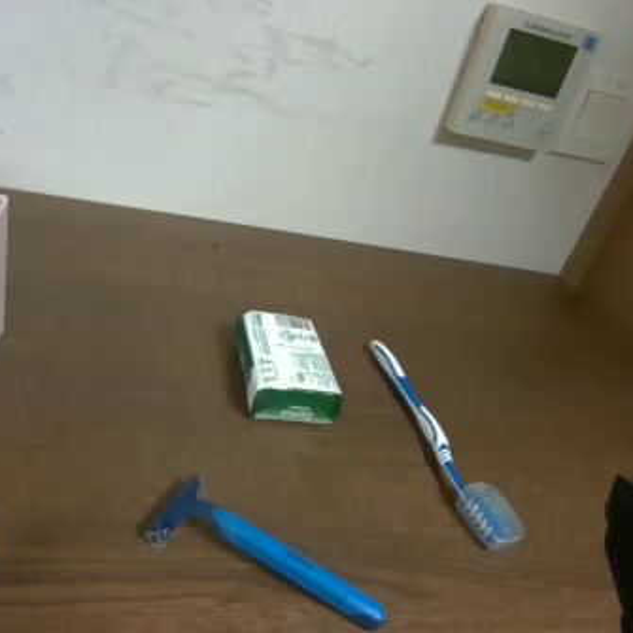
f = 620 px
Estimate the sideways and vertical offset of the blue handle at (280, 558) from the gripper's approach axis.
left by 0.1 cm and down by 16.0 cm
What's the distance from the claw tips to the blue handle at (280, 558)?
20.9 cm
